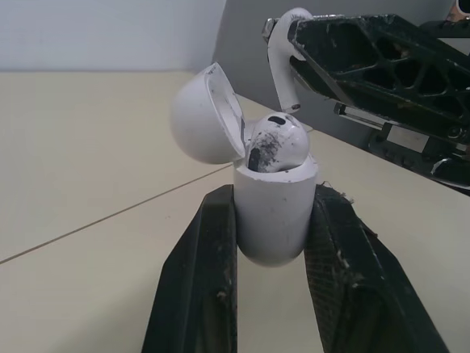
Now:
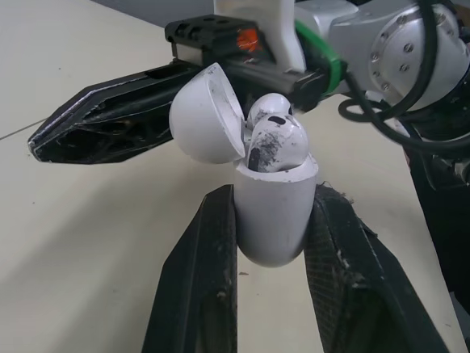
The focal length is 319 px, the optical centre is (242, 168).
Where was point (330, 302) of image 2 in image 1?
on the gripper
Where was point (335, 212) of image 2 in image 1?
on the gripper
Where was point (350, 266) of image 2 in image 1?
on the gripper
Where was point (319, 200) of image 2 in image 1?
on the gripper
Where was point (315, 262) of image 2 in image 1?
on the gripper
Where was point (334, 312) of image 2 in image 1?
on the gripper
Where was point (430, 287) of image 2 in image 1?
out of view
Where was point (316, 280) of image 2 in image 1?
on the gripper
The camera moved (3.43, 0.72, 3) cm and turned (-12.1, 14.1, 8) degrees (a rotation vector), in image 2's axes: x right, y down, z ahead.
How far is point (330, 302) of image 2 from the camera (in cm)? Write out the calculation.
In image 1: it moves with the camera, so can't triangulate
Depth ≈ 6.6 cm
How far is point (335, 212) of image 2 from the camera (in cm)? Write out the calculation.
In image 1: it moves with the camera, so can't triangulate
Depth ≈ 7.2 cm
